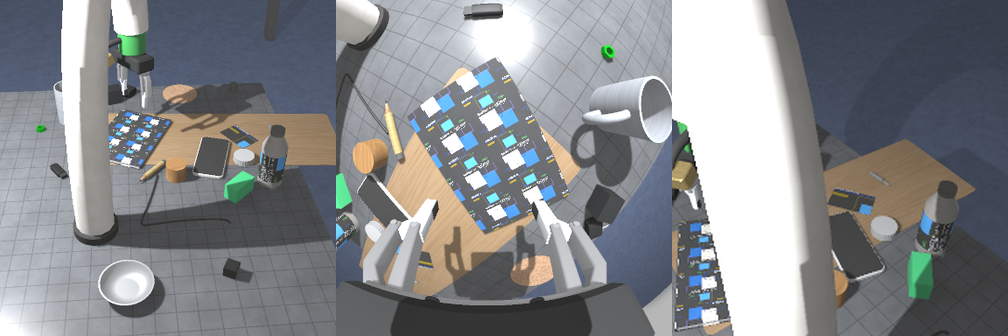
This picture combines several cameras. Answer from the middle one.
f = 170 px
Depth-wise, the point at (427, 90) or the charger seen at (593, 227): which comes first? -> The point at (427, 90)
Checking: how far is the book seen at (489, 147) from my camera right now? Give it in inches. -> 8.2 inches
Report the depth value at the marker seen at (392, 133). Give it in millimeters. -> 197 millimeters
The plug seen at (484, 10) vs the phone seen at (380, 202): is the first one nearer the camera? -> Yes
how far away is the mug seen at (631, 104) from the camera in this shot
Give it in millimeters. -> 119 millimeters
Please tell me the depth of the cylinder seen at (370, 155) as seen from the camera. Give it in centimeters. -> 18.0 centimeters
